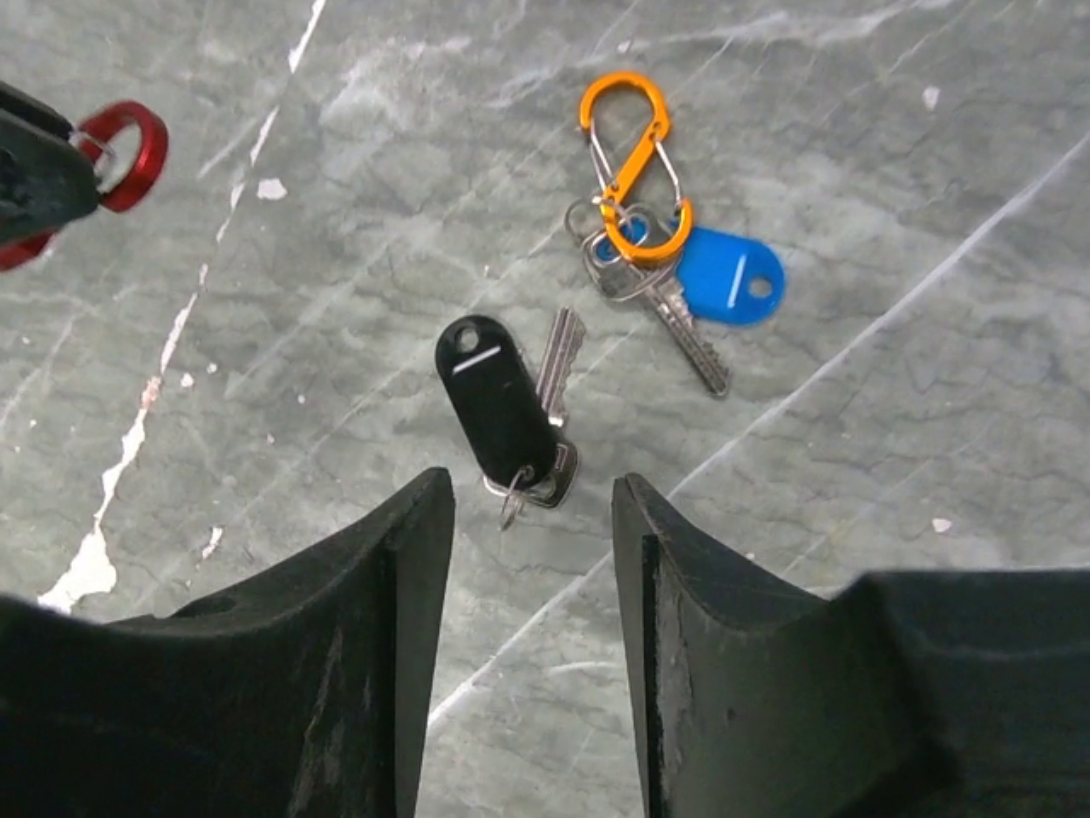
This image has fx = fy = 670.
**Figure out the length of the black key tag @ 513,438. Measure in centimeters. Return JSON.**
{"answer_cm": 4.9}

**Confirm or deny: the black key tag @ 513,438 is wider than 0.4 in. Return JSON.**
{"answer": true}

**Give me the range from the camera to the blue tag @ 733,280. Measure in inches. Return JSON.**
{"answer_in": 6.8}

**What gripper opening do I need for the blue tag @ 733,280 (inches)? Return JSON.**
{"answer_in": 1.1}

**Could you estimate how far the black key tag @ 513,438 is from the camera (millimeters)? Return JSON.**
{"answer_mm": 178}

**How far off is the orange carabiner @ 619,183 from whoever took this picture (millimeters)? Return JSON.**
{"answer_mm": 170}

